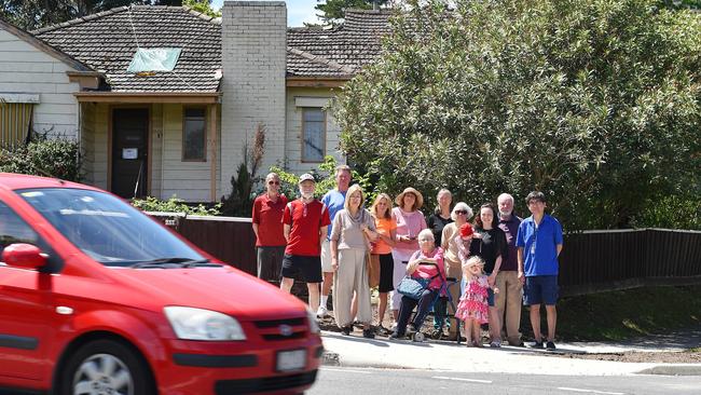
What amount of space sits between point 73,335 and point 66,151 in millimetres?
18930

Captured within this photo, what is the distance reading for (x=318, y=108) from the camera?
26891mm

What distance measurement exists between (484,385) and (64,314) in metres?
4.76

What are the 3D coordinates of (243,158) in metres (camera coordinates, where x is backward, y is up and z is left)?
(-26.47, 0.96, 2.62)

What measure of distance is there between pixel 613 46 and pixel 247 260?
667 centimetres

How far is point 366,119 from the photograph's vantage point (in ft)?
59.0

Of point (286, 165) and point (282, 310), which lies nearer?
point (282, 310)

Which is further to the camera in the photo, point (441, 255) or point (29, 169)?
point (29, 169)

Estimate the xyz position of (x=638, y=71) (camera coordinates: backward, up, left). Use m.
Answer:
(-16.81, 1.95, -4.47)

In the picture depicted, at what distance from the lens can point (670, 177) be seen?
54.1 ft

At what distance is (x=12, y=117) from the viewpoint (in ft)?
84.4

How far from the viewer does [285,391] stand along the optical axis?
7.20m

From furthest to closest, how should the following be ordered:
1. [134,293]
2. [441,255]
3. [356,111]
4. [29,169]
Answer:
[29,169] → [356,111] → [441,255] → [134,293]

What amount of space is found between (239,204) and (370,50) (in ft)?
22.0

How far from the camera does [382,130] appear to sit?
17.7 m

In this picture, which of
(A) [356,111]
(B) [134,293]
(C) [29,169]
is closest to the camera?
(B) [134,293]

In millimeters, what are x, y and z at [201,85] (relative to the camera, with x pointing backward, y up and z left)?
(-25938, 2670, 3573)

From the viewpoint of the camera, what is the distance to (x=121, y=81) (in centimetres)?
2614

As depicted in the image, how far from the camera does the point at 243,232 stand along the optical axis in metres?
17.4

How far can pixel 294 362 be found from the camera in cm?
723

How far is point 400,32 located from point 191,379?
511 inches

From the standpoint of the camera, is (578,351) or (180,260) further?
(578,351)

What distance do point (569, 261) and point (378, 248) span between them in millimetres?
6788
